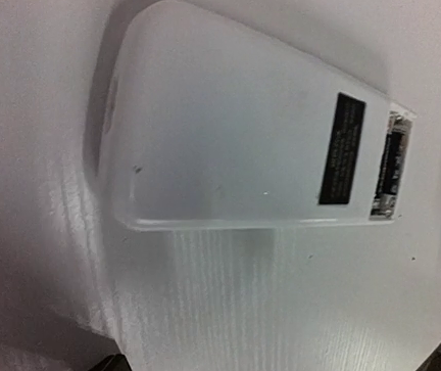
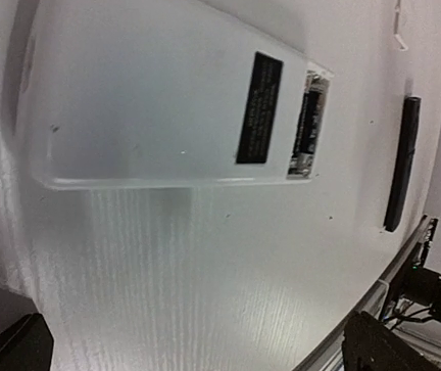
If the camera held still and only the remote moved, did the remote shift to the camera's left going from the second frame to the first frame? no
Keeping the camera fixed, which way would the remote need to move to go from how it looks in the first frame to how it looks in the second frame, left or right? left
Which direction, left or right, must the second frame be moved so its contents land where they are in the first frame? right
